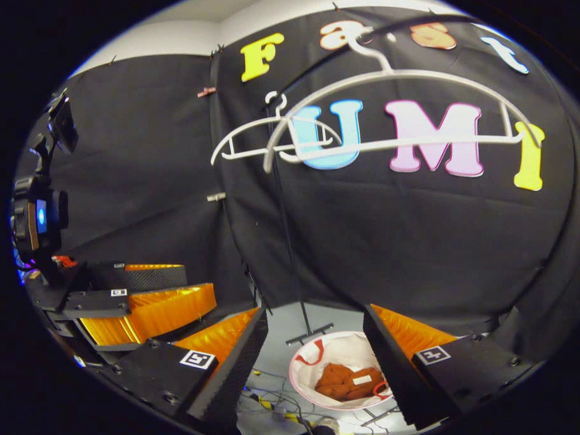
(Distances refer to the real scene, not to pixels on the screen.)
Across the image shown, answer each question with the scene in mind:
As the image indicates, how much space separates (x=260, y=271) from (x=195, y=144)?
0.97m

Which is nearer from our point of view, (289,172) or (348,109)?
(348,109)

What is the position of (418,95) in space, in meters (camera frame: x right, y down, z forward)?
(0.420, -0.479, 0.461)

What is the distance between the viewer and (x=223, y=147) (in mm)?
987

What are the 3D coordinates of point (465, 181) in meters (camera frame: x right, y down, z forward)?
(0.594, -0.146, 0.484)

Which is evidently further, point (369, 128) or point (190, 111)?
point (190, 111)

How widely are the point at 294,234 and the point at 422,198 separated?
0.64 meters

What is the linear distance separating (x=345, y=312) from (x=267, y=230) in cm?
76.0

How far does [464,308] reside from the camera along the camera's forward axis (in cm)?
62.2

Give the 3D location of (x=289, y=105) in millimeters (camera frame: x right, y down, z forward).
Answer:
(-16, -539, 736)

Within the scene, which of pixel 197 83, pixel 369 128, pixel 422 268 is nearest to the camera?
pixel 369 128

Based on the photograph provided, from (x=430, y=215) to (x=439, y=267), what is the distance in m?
0.28

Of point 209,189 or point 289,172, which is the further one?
point 209,189

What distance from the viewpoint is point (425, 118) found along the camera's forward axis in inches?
19.12

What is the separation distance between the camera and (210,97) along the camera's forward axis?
0.86 metres

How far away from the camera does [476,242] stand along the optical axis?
521 millimetres

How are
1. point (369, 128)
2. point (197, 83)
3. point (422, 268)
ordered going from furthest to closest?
point (197, 83)
point (422, 268)
point (369, 128)

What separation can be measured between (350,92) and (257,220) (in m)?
0.90

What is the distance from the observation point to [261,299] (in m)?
1.34

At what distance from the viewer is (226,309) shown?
4.499 ft

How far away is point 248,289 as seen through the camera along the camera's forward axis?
133.0 cm

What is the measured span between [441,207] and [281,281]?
111.8cm

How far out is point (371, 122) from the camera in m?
0.60
